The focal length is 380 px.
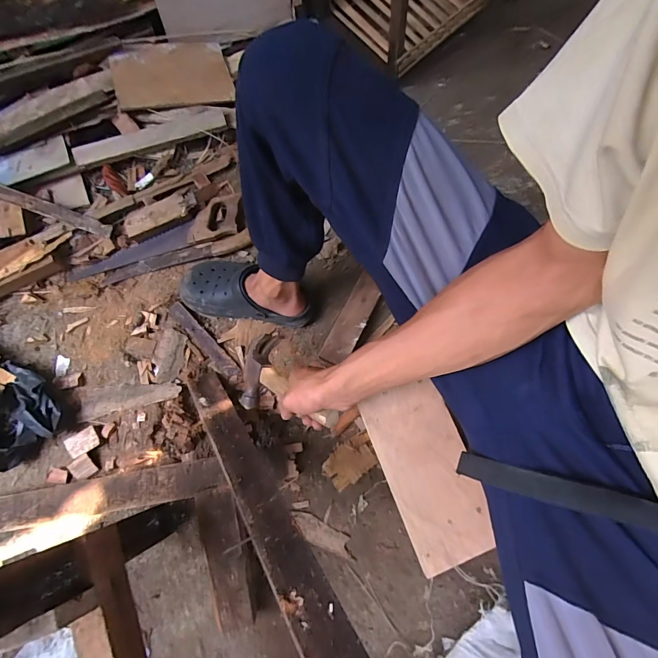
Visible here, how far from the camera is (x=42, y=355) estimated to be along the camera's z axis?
2.552 feet

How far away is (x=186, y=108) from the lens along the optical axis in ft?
2.875

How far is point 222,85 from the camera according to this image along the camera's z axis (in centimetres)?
89.1

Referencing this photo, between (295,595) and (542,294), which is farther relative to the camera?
(295,595)

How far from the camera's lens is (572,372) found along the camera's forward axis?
1.151ft

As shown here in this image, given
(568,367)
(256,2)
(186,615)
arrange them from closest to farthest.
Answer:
(568,367) → (186,615) → (256,2)

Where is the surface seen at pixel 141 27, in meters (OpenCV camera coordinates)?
(-0.422, -0.678, 0.857)

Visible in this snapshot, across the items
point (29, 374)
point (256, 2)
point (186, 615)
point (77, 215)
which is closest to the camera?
point (186, 615)

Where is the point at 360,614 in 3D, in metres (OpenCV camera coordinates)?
(0.054, 0.496, 0.662)

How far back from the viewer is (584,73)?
245mm

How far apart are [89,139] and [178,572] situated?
2.990ft

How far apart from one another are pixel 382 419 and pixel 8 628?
419 millimetres

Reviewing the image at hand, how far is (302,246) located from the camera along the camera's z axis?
536 millimetres

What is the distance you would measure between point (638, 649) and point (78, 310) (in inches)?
38.07

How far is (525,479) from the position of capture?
35.7 centimetres

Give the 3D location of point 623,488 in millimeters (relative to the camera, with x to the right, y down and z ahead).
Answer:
(259, 140, 335)

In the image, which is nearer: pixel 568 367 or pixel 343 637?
pixel 568 367

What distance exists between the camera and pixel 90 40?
823 mm

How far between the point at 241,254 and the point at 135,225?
235 mm

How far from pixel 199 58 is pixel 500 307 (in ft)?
3.084

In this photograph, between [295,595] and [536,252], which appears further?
[295,595]

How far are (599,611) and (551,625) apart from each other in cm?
4.0

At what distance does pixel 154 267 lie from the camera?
82.6 cm
